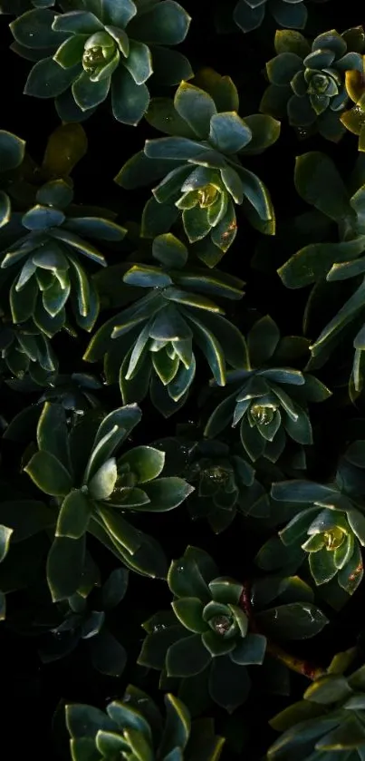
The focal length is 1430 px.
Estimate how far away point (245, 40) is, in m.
0.764
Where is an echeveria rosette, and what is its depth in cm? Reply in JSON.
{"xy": [99, 491], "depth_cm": 67.1}
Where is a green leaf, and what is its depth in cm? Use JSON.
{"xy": [292, 620], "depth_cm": 70.2}
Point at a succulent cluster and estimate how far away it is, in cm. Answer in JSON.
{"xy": [203, 164], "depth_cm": 66.9}
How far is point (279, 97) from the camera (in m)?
0.723
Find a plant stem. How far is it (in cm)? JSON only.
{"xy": [276, 648], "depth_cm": 70.4}
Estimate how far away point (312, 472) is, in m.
0.762
